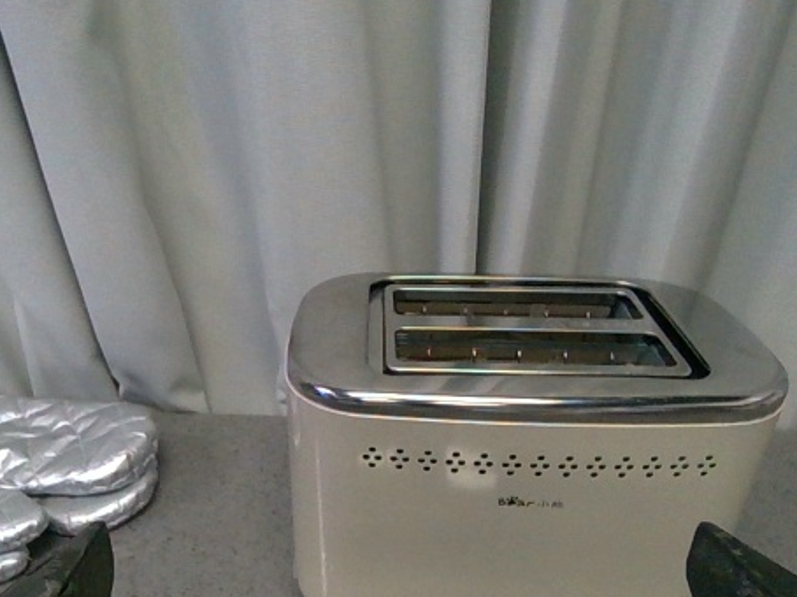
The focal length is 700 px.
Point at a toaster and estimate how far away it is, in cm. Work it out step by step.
Pixel: (524, 466)
Edge pixels: (289, 454), (756, 468)
Size in the image = √((756 − 289)² + (468 − 454)²) = 467 px
Real size ≈ 23.1 cm
Depth = focal length × real size / size in the image = 700 × 23.1 / 467 = 34.6 cm
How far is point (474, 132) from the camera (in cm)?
50.5
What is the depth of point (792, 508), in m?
0.525
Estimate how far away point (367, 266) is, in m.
0.552
